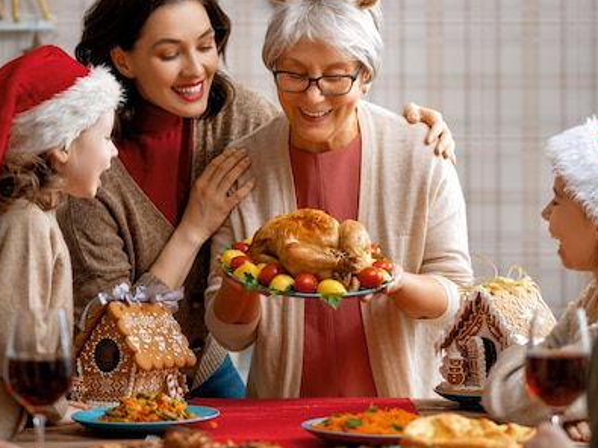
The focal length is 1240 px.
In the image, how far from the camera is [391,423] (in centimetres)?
211

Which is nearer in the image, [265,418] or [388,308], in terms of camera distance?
[265,418]

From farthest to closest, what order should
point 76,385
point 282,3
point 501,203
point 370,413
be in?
1. point 501,203
2. point 282,3
3. point 76,385
4. point 370,413

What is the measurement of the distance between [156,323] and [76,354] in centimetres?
18

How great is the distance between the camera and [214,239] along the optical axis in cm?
318

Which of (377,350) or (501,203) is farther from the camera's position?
(501,203)

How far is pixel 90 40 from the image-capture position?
327 cm

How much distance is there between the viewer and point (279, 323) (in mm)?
3056

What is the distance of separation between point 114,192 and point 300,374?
670 mm

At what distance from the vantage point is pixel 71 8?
19.1 ft

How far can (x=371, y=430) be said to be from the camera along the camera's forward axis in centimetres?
209

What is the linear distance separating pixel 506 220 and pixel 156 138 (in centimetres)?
294

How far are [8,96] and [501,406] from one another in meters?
1.23

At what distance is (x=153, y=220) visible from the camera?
3193 mm

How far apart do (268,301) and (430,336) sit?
0.42 metres

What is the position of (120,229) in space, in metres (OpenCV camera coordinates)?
(-0.46, 0.01, 3.17)

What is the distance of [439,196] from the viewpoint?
3111 mm

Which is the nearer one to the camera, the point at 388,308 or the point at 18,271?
the point at 18,271

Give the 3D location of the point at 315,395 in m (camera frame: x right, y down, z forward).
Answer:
(0.04, 0.42, 3.06)

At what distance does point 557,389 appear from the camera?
1673mm

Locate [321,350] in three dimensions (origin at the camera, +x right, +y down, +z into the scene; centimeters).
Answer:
(6, 31, 305)

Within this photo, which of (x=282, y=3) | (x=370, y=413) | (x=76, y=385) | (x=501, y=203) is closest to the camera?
(x=370, y=413)

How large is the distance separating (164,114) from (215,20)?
29cm
